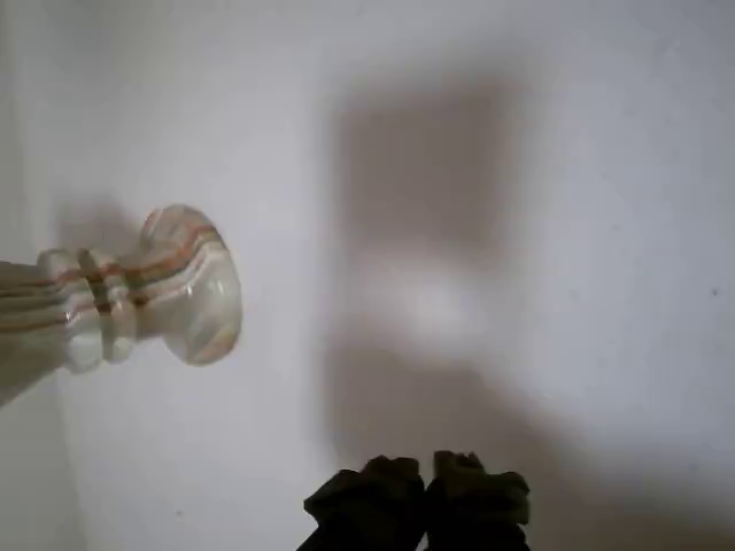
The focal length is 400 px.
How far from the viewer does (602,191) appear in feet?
0.29

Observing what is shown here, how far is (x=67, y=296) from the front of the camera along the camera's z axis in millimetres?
121

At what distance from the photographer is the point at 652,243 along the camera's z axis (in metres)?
0.09

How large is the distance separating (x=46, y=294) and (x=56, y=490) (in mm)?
430

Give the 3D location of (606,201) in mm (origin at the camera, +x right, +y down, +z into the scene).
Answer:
(60, -22, 88)

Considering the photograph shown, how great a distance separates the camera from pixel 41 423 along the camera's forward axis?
41.0 centimetres

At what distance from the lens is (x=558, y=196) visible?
0.307ft

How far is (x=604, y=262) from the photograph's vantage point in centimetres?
9.1

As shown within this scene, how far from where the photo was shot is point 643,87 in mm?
80

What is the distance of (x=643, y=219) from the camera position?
0.279 feet

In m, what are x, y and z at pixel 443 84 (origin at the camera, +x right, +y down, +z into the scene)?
(0.028, -0.056, 0.103)

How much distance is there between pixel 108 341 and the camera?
0.13 m

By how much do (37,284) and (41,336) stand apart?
0.052ft

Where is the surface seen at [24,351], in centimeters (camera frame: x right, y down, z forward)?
(-8.8, 1.4, 11.4)
